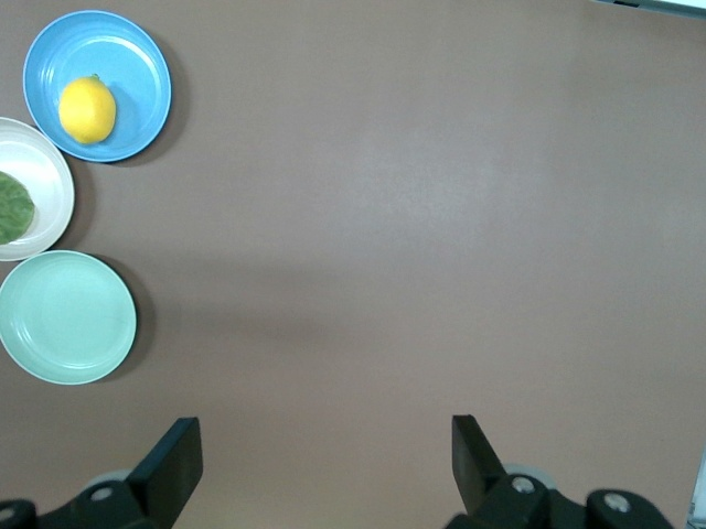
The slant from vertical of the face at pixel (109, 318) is 89 deg.
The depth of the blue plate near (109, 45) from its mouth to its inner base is 0.5 inches.
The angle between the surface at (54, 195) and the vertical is 86 deg.
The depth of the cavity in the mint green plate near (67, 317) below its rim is 0.6 inches.
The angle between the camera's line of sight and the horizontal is 84 deg.
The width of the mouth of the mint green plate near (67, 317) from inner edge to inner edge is 7.2 inches.
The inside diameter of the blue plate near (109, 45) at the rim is 7.4 inches.
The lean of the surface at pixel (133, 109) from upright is 89 deg.
